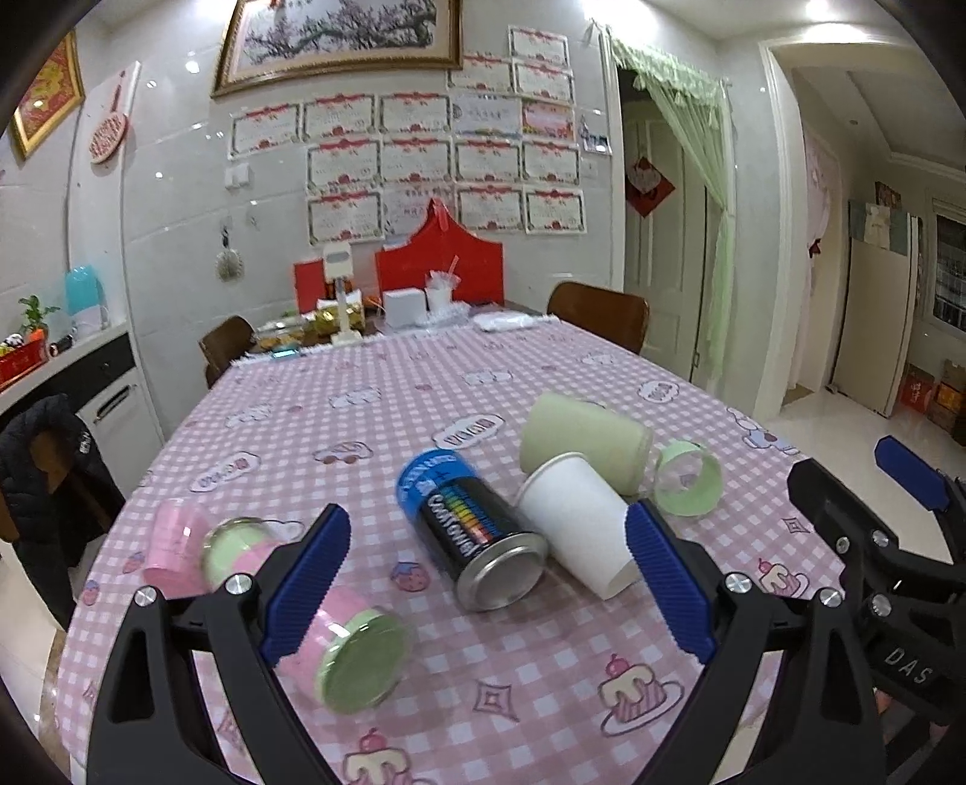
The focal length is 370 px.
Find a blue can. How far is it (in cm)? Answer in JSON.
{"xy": [474, 534], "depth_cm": 20.1}
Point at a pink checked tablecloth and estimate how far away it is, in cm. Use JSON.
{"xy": [363, 410], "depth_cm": 49.4}
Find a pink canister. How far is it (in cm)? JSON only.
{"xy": [345, 639], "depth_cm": 13.1}
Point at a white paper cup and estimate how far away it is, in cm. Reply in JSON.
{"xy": [576, 522], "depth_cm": 22.0}
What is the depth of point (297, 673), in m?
0.12
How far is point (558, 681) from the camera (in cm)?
16.6
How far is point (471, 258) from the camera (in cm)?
113.8
